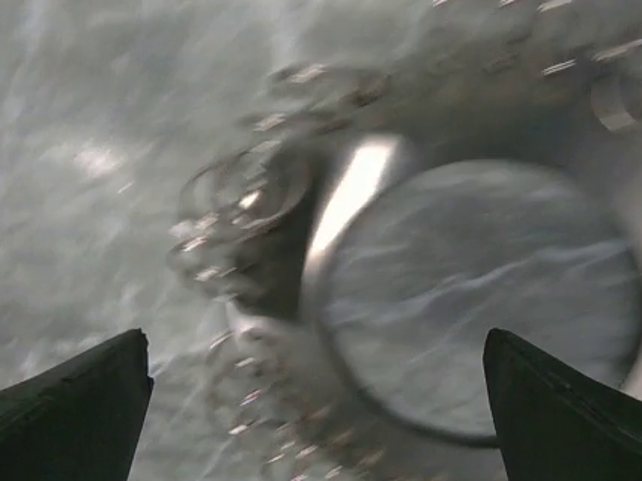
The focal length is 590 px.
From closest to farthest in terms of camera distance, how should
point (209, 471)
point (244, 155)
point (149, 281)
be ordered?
point (244, 155) → point (149, 281) → point (209, 471)

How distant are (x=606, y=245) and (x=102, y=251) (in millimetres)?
142

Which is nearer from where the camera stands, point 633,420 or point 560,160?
point 633,420

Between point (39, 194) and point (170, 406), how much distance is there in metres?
0.079

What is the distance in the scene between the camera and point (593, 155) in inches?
5.51

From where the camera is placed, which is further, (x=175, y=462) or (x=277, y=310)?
(x=175, y=462)

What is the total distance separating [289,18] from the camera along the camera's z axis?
14.4 centimetres

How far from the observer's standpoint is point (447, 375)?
17.0 centimetres

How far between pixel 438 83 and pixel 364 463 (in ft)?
0.394

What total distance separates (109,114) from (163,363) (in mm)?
79

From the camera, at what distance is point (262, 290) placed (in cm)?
17.3

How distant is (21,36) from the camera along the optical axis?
161mm

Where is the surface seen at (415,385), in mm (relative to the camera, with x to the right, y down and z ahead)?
(28, 43, 174)

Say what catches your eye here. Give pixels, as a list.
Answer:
- keyring [475, 304]

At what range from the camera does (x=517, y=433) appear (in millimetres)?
120

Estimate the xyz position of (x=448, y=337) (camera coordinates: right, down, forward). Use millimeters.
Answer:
(36, 27, 166)

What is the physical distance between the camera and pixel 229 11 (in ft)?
0.481

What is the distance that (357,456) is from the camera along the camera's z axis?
0.617 feet
